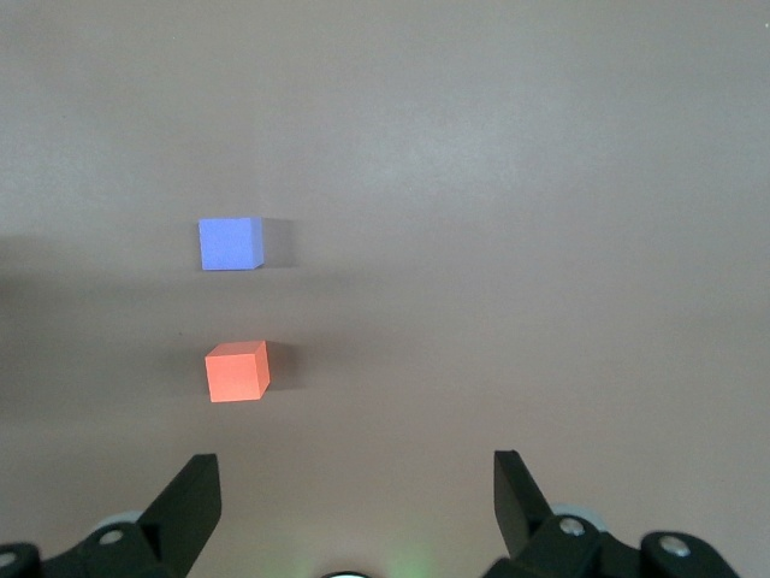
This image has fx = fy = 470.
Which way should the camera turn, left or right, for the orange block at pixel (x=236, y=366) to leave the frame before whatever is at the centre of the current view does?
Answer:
Right.
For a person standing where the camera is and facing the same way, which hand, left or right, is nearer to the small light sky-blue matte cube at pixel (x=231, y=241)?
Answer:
Left.
